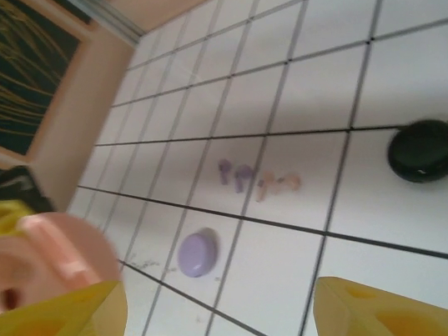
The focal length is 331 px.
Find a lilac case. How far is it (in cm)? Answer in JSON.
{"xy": [198, 252], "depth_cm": 36.0}
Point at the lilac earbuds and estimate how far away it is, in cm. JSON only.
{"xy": [225, 167], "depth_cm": 40.3}
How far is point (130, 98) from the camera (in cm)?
72.1
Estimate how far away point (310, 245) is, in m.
0.29
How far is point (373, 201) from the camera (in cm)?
26.7
